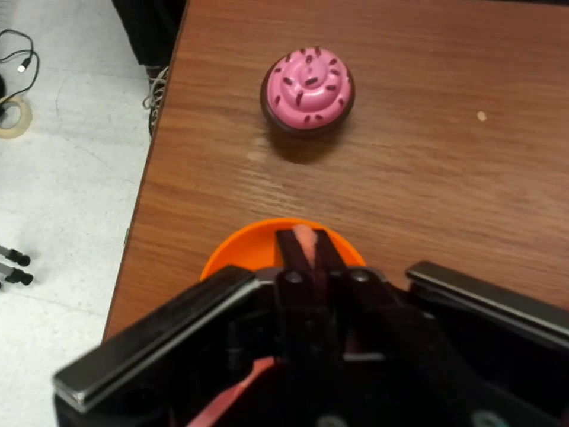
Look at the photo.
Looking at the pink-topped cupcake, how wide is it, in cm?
4.8 centimetres or so.
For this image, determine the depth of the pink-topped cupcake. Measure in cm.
Close to 21.5 centimetres.
